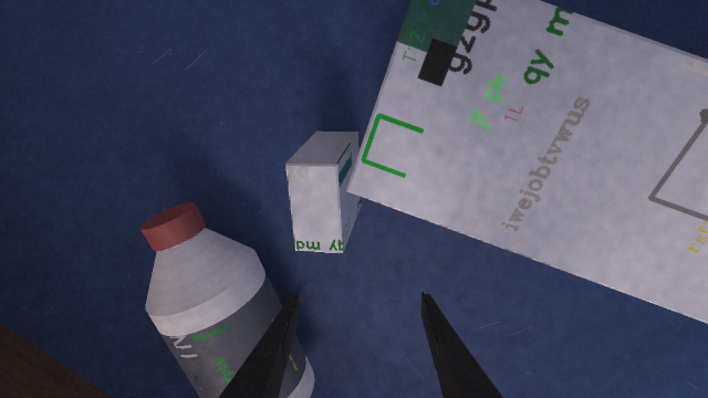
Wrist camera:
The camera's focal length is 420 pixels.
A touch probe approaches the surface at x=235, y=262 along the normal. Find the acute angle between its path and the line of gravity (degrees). 84
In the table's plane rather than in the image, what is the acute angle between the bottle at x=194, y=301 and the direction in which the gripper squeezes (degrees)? 71
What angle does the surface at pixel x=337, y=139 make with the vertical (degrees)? 0
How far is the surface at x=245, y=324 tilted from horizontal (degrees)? 54
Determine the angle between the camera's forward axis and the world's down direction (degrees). 26
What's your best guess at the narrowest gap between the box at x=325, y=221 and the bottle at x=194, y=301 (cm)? 4.2
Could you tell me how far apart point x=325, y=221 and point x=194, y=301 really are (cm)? 8.3
